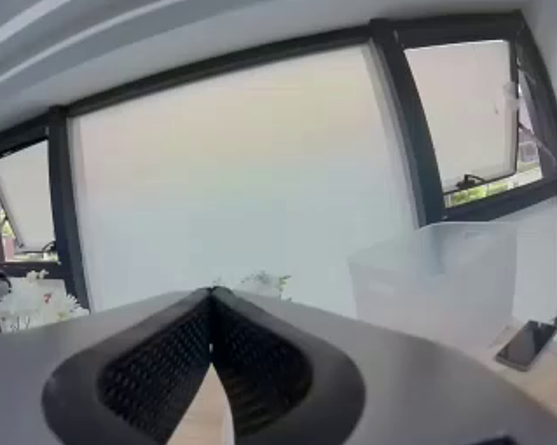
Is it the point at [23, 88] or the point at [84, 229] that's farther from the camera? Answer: The point at [84, 229].
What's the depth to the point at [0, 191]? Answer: Approx. 1.138 m.
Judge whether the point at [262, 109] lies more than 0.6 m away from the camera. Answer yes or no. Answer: Yes.
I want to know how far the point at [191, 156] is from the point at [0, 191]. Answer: Approx. 1.428 m.
